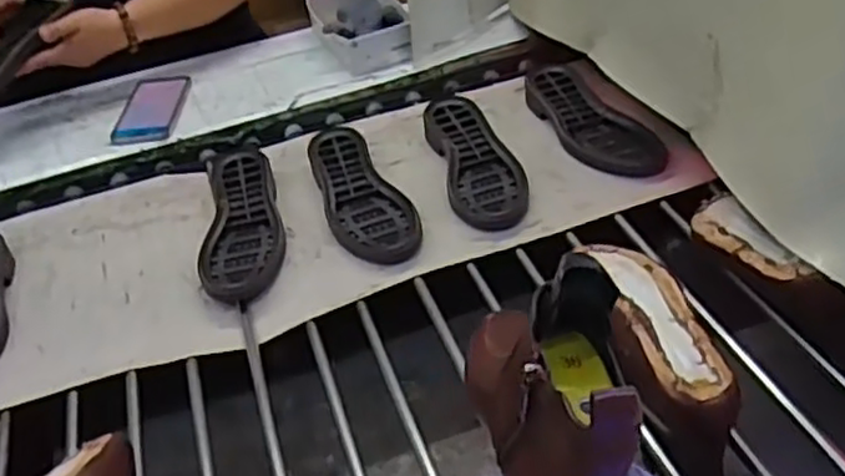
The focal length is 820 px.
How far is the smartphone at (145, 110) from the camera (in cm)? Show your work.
Opposite edges: (110, 144), (189, 77)
Real size across the view: about 14.4 cm
Apparent size = sqrt((189 - 110)^2 + (144 - 77)^2) = 104 px
Depth = focal length * real size / apparent size = 820 * 14.4 / 104 = 113.5 cm
